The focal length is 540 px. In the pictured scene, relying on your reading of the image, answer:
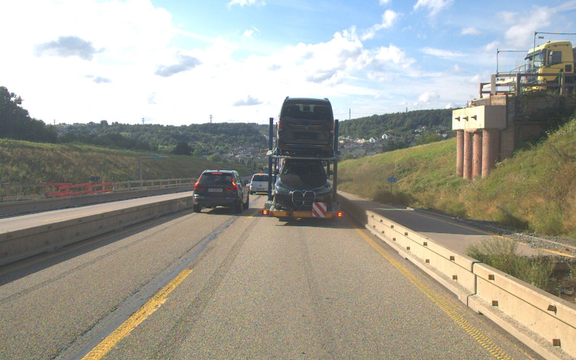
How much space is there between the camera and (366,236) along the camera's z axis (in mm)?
13635

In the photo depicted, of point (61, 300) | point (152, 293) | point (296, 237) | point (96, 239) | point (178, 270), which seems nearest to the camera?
point (61, 300)

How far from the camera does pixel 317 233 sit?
1426cm

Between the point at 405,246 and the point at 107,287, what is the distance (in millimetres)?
5754

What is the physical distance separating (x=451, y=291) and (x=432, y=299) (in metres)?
0.55

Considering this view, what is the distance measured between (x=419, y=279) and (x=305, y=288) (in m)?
1.81

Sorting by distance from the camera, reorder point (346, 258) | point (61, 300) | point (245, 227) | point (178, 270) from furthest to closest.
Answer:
point (245, 227), point (346, 258), point (178, 270), point (61, 300)

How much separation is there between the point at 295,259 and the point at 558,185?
49.7 ft

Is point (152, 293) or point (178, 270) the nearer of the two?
point (152, 293)

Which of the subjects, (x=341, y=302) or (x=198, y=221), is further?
(x=198, y=221)

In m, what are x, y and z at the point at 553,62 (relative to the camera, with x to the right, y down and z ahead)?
(14.70, -6.18, 29.67)

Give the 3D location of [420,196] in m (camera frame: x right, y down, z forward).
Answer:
(6.84, 0.82, 27.86)

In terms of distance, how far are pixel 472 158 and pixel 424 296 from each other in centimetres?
2822

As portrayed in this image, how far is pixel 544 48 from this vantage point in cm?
3149

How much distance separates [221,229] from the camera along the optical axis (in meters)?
14.9

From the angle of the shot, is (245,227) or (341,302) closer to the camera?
(341,302)

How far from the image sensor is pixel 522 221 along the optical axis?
52.9 feet

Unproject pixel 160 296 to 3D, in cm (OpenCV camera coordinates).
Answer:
(-158, 137, 680)

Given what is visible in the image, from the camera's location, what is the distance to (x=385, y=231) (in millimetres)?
12880

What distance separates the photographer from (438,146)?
6939 cm

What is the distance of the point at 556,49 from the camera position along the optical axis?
31391mm

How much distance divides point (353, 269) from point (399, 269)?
2.50 feet

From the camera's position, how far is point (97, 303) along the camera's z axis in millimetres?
6421
